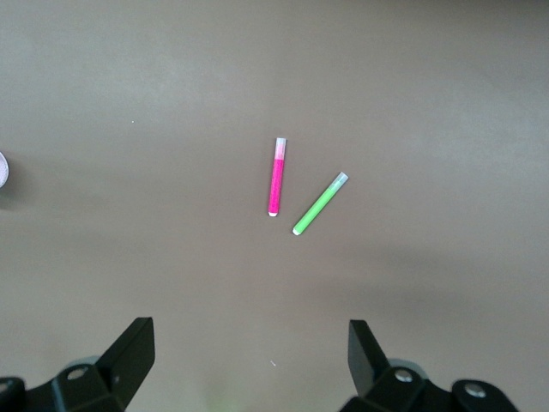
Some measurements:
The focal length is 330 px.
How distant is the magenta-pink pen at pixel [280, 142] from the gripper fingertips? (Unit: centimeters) 42.6cm
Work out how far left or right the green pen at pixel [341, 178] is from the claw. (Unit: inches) Right: 4.9in
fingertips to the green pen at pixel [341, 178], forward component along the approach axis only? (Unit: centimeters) 40.3cm
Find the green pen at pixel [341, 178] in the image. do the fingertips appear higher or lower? Lower
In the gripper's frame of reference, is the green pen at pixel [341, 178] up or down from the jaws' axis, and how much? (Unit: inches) Up: 2.5in
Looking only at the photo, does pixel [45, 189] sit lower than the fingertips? No
